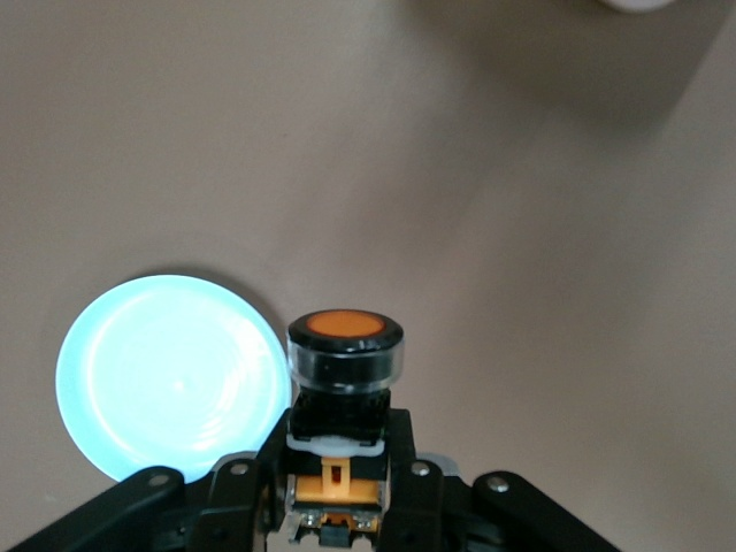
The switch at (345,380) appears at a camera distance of 12 cm.
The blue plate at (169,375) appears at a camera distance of 37 cm.
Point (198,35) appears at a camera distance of 34 cm.
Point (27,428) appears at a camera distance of 37 cm.
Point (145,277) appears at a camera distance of 34 cm.
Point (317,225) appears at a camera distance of 36 cm.
